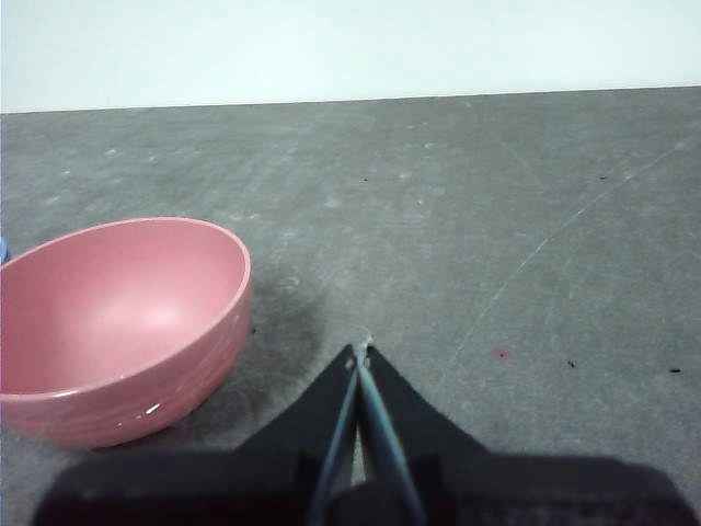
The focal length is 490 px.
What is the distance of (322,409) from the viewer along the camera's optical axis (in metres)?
0.093

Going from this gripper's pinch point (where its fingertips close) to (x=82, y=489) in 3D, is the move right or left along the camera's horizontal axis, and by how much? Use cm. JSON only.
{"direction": "left", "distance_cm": 2.9}

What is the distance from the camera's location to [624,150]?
504mm

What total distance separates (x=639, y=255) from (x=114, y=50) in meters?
0.804

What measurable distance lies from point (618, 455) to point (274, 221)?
32.3 centimetres

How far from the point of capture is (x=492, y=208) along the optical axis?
0.431 m

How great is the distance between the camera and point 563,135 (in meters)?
0.555

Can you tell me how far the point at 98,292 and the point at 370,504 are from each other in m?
0.291

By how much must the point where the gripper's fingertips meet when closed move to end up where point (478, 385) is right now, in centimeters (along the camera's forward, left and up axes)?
(13.7, -6.5, -4.2)

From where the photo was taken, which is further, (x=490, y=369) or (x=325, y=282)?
(x=325, y=282)

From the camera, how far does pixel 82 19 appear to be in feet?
2.529

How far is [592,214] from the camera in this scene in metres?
0.406

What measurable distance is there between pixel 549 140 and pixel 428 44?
256 mm

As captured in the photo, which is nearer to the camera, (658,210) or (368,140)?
(658,210)

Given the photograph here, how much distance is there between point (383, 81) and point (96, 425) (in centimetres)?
64.8

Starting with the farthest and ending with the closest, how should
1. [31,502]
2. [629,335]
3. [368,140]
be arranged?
[368,140], [629,335], [31,502]

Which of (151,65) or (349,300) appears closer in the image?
(349,300)

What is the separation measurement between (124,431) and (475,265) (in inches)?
9.77

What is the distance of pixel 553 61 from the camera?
0.681m

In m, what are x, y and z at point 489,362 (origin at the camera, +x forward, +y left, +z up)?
(0.284, -0.074, -0.058)

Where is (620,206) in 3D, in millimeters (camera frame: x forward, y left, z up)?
(411, -216, 46)

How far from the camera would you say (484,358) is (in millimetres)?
286

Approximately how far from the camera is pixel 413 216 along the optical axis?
1.424 feet

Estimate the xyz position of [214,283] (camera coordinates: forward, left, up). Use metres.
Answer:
(0.306, 0.090, -0.013)

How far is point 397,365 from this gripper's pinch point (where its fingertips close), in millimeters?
160

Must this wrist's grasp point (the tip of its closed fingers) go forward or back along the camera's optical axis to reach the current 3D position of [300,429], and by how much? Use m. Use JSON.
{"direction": "back", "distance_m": 0.048}

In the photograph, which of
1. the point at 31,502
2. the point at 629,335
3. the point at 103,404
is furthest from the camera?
the point at 629,335
